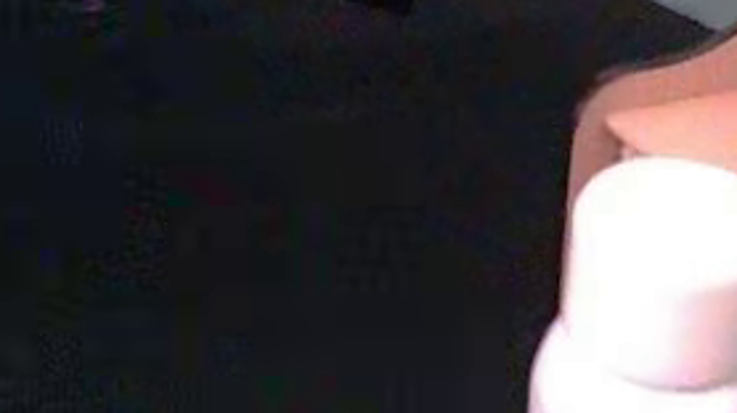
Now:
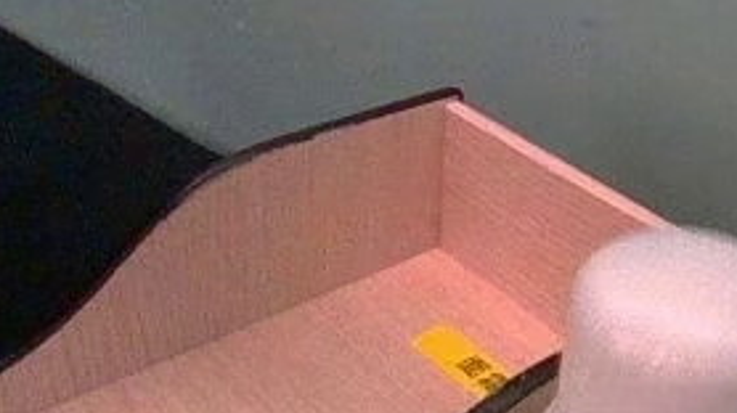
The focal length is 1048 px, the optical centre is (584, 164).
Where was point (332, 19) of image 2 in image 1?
out of view
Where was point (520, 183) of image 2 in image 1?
out of view
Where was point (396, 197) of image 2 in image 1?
out of view
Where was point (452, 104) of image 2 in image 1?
out of view
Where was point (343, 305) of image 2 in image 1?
out of view
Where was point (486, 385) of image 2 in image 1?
out of view
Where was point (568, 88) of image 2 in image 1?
out of view
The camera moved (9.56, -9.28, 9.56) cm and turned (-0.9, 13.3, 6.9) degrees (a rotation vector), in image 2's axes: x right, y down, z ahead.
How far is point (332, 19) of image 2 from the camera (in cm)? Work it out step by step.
In image 1: out of view, so can't triangulate
Estimated depth ~ 46.0 cm
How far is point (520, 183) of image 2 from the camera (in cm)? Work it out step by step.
In image 1: out of view, so can't triangulate
Estimated depth ~ 30.6 cm
